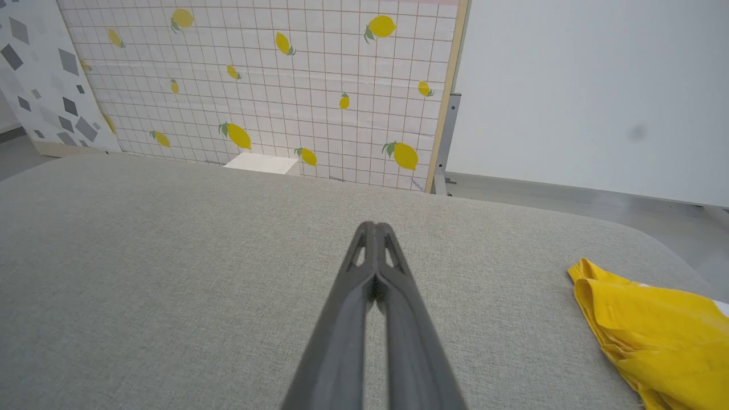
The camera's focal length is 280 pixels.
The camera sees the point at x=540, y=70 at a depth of 85.5 centimeters.
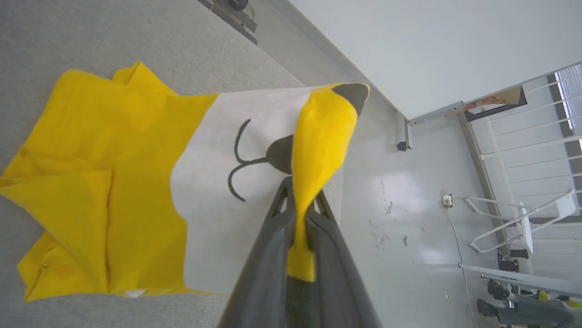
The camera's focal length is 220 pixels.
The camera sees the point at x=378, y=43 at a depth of 95.0 centimeters.
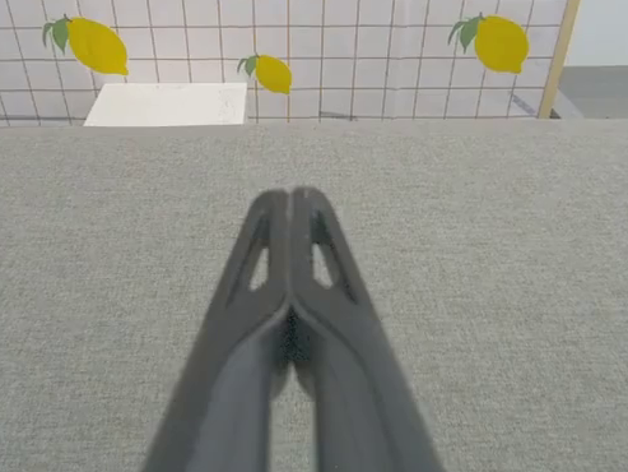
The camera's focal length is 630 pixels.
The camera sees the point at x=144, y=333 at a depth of 27.7 centimeters.
